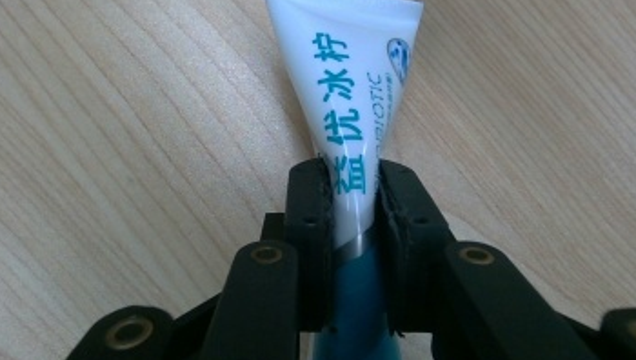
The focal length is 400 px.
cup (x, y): cup not found
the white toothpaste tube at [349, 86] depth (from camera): 0.086 m
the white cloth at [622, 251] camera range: not in the image
